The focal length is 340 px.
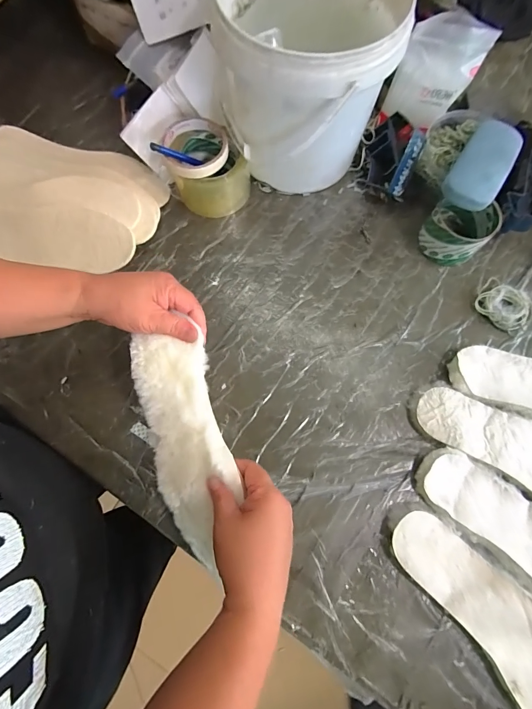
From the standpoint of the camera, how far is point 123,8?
1.622 ft

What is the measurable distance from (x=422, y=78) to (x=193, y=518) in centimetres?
59.1

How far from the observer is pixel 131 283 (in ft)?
1.121

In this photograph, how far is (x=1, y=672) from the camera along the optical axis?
16.7cm

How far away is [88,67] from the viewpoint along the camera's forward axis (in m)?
0.591

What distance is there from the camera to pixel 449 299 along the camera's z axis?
47.3cm

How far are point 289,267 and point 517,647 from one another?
49.0 cm

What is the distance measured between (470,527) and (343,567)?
0.145 meters

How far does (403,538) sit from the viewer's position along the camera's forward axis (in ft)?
1.218

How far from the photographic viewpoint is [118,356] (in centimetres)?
44.1

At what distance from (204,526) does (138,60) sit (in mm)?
608

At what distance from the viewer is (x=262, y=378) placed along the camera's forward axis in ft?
1.450

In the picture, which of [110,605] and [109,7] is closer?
[110,605]

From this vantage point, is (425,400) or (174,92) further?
(174,92)

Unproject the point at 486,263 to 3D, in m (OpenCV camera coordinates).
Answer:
(0.310, -0.128, 0.486)

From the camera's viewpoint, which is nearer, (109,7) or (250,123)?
(250,123)

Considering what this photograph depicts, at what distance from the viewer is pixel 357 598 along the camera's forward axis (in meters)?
0.372

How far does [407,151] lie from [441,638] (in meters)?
0.578

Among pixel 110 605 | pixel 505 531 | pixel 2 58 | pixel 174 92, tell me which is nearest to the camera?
pixel 505 531

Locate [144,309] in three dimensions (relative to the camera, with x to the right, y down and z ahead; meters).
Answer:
(-0.119, -0.044, 0.340)

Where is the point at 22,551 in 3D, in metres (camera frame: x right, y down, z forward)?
(-0.143, 0.115, 0.202)

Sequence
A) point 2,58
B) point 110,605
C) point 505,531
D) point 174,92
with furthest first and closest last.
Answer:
point 2,58 > point 174,92 > point 110,605 > point 505,531

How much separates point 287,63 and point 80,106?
418 mm
